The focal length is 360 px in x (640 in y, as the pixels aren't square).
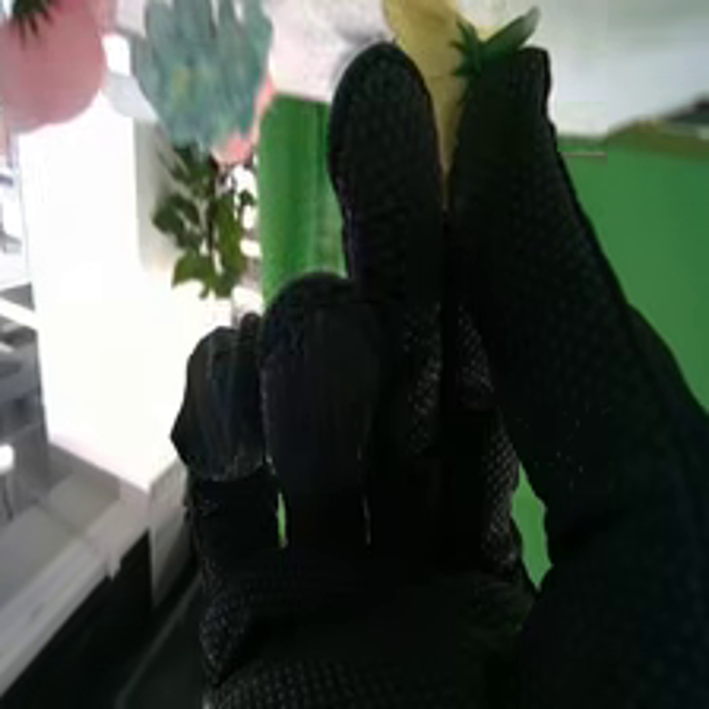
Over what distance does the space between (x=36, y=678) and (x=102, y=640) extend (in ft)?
1.184

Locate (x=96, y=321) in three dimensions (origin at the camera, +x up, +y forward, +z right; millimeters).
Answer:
(126, 2597, -1916)

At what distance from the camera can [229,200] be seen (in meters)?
2.780

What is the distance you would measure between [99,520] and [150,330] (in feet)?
2.936

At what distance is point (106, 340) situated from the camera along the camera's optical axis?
2.609 m

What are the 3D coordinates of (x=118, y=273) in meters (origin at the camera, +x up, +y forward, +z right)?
(0.311, 2.511, -1.694)

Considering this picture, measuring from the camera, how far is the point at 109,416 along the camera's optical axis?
2703mm

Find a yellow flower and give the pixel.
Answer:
(425,45)

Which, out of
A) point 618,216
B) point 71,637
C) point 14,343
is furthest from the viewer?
point 14,343

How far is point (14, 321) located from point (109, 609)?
2.039m

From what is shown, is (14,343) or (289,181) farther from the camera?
(14,343)

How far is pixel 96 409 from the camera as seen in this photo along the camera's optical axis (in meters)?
2.712

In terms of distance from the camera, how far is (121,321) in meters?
2.566

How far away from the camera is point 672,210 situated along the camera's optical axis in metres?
0.998

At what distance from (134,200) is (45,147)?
67.3 centimetres

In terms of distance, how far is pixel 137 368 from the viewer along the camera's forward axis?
8.557 feet

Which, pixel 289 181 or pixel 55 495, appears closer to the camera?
pixel 289 181

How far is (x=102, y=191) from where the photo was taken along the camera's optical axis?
2427 mm
